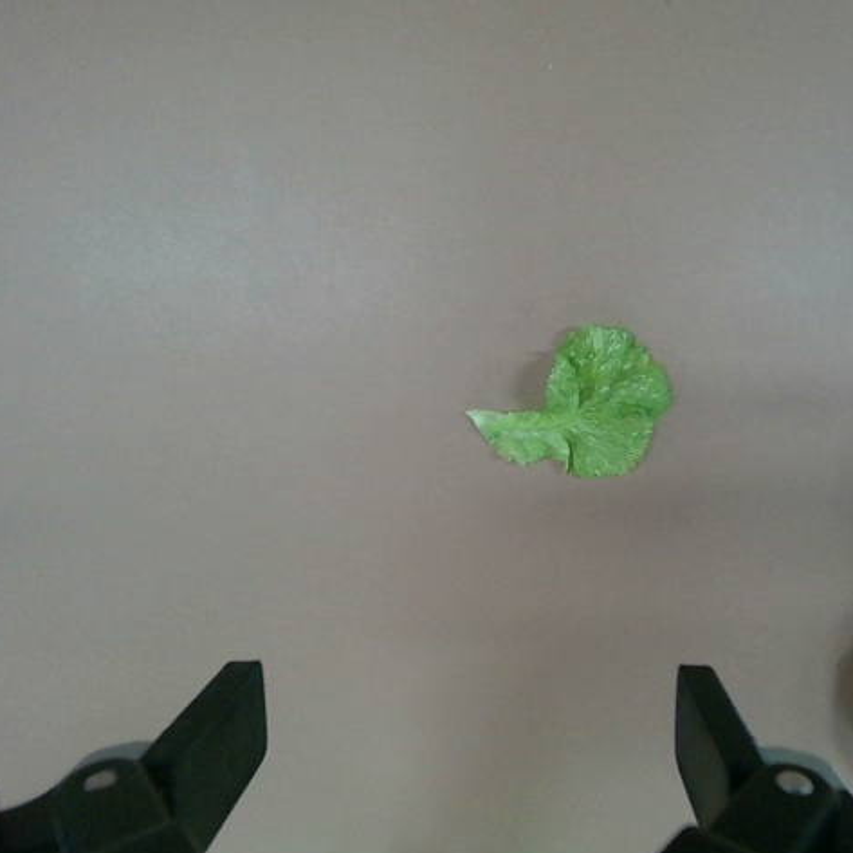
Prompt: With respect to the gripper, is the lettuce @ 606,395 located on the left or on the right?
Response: right

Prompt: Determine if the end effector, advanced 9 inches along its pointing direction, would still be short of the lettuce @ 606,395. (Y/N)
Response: Y

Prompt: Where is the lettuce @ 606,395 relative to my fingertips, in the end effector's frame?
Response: right: 3.4 inches / up: 2.5 inches / forward: 17.0 inches

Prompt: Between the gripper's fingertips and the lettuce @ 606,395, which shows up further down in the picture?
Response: the gripper's fingertips

